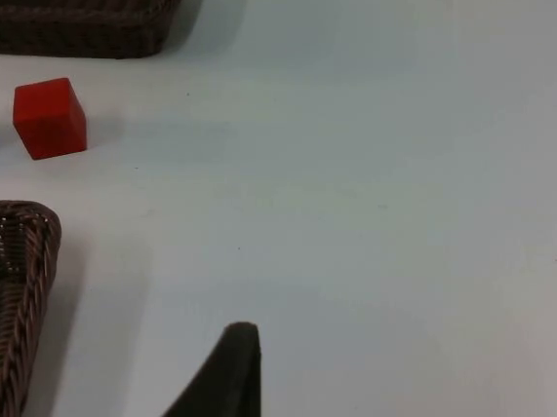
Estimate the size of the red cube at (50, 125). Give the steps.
Actual size ≈ 6.7 cm
Edges: (42, 81), (56, 155)
Size in the image = sqrt((56 - 42)^2 + (155 - 81)^2) = 75 px
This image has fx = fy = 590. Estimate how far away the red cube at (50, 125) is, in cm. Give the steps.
Depth = focal length * actual size / size in the image = 590 * 6.7 / 75 = 52.7 cm
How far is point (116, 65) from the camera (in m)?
0.633
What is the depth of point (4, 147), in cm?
56.1
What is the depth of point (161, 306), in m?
0.444
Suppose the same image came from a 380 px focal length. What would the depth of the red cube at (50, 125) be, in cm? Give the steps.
Depth = focal length * actual size / size in the image = 380 * 6.7 / 75 = 33.9 cm
